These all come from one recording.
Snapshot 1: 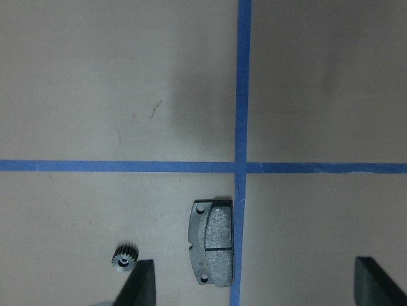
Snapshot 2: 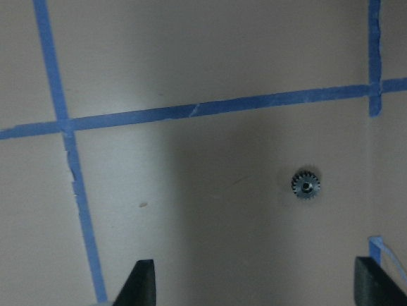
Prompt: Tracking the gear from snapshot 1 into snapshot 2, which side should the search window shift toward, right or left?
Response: right

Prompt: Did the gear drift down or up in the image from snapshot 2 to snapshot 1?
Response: down

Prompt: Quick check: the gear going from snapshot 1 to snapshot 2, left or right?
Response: right

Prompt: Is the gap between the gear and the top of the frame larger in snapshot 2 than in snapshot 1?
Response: no

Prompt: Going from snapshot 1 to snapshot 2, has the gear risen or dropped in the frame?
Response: risen

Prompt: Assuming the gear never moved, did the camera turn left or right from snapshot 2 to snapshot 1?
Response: right

